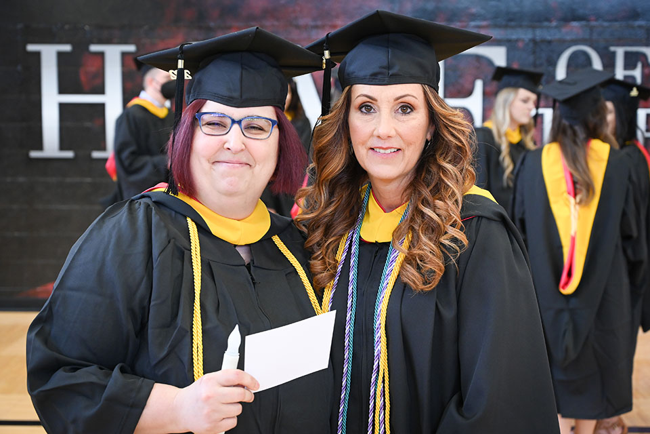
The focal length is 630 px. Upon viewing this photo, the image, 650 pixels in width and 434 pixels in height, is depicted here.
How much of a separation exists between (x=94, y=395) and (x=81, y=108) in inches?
203

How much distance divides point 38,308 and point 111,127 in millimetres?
1933

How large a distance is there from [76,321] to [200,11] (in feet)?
16.6

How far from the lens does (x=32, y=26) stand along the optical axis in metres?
5.98

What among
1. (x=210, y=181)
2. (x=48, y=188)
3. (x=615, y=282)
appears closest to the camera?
(x=210, y=181)

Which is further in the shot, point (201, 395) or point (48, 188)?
point (48, 188)

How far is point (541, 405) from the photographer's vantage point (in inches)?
65.8

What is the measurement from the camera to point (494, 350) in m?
1.62

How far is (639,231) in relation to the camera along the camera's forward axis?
3.76 m

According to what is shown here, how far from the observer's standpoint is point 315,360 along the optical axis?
155cm

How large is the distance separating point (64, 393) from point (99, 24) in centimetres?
527

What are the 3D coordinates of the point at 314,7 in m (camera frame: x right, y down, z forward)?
(-0.10, -2.01, 6.03)

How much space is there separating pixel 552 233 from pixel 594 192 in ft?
1.07

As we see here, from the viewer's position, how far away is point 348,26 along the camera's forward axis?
187 cm

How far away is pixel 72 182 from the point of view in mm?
6141

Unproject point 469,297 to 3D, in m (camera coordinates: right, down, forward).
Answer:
(0.39, 0.22, 1.70)

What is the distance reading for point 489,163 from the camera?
16.4 feet

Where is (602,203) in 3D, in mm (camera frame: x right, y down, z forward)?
(1585, -79, 3586)

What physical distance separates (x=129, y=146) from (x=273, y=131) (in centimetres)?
333

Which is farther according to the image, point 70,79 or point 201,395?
point 70,79

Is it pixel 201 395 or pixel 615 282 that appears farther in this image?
pixel 615 282

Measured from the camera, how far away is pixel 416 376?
1.73 meters

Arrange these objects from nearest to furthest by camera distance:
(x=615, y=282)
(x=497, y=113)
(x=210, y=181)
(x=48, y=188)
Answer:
(x=210, y=181) → (x=615, y=282) → (x=497, y=113) → (x=48, y=188)
